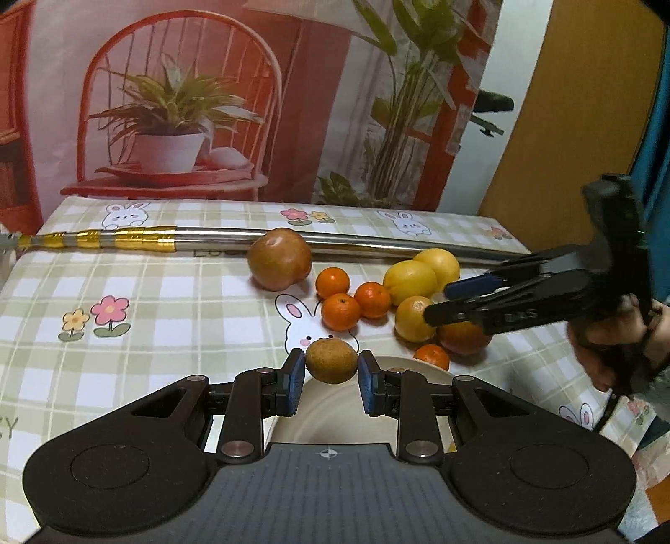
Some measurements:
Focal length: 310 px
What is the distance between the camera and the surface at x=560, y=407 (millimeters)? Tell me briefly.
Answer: Seen from the camera, the surface at x=560, y=407 lies at a depth of 274 millimeters.
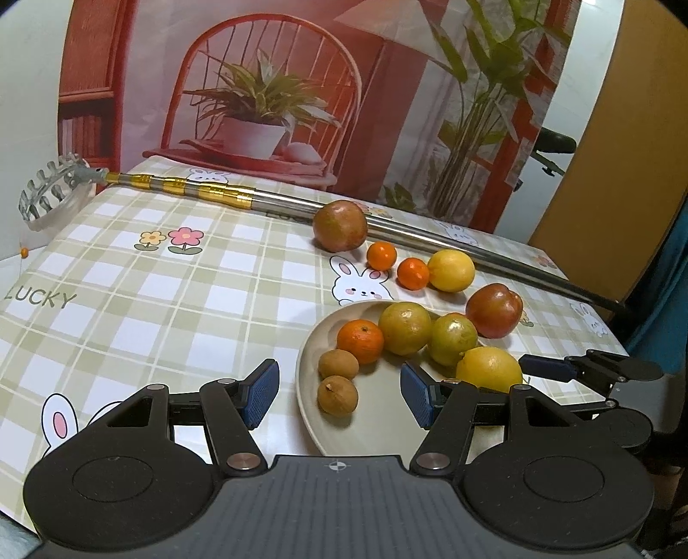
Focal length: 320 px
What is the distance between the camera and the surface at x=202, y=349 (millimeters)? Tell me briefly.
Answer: Seen from the camera, the surface at x=202, y=349 lies at a depth of 233 millimeters.
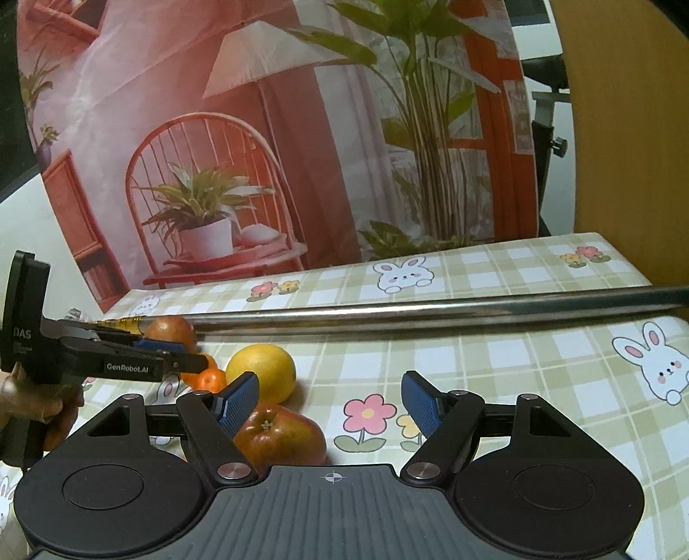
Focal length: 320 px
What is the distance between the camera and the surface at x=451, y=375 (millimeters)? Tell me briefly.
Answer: Seen from the camera, the surface at x=451, y=375 lies at a depth of 244 millimeters.
